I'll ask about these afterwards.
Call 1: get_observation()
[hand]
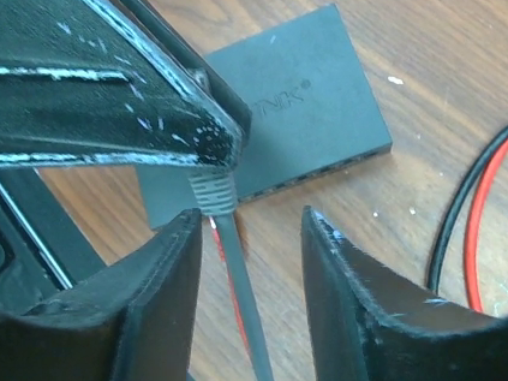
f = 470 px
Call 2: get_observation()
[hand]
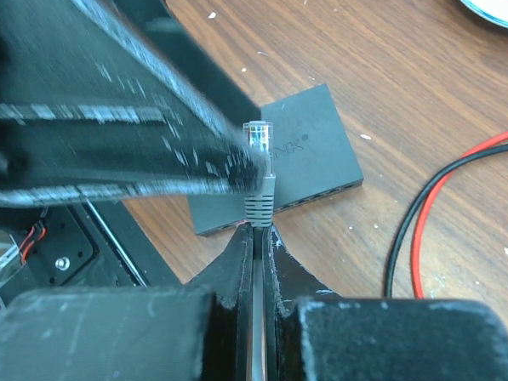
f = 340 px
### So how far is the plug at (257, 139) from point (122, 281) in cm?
27.3 cm.

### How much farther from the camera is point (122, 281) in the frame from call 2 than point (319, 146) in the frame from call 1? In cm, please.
5.5 cm.

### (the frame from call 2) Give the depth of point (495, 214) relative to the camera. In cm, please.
27.7 cm.

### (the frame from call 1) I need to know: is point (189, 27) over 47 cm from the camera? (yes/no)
No.

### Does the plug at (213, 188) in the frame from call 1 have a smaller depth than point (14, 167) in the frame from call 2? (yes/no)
No.

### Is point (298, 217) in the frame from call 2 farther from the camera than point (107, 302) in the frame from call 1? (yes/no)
Yes.

